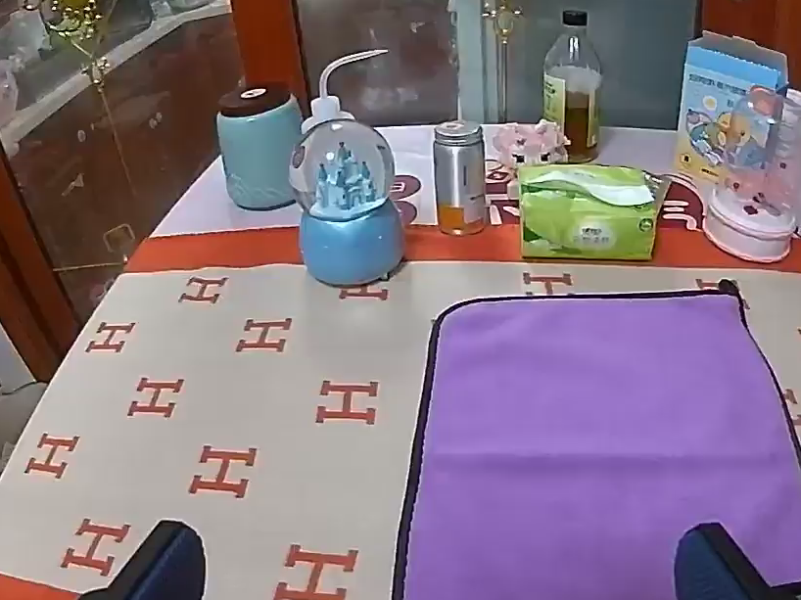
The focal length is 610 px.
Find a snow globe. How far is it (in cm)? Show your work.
Location: (345, 213)
Endpoints: (301, 209), (388, 195)
Apparent span = √((388 − 301)² + (209 − 195)²) = 88 px
True span ≈ 8.2 cm
Distance from the camera = focal length × true span / apparent span = 610 × 8.2 / 88 = 56.8 cm
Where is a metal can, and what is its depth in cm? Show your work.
Location: (459, 179)
Endpoints: (457, 120), (463, 235)
Apparent span = √((463 − 457)² + (235 − 120)²) = 115 px
True span ≈ 12.1 cm
Distance from the camera = focal length × true span / apparent span = 610 × 12.1 / 115 = 64.2 cm
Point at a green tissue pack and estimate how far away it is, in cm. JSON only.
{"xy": [589, 213], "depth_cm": 55.2}
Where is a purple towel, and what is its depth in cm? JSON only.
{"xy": [604, 453], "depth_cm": 41.6}
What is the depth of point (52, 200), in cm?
106.8
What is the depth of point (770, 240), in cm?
55.9
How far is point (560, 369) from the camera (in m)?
0.48
